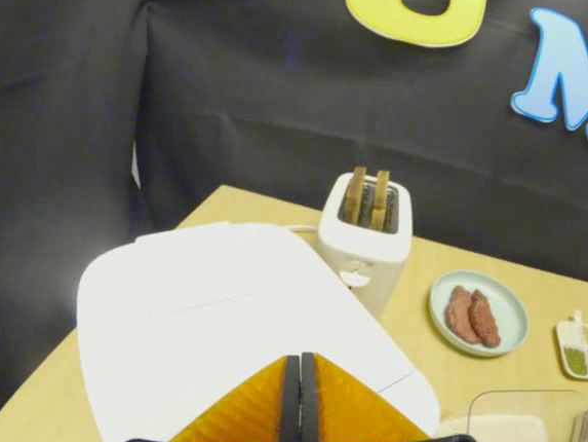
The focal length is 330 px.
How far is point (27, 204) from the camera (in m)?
0.59
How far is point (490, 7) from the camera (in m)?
0.46
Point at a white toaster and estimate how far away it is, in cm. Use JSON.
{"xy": [363, 254], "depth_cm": 43.4}
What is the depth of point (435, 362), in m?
0.46
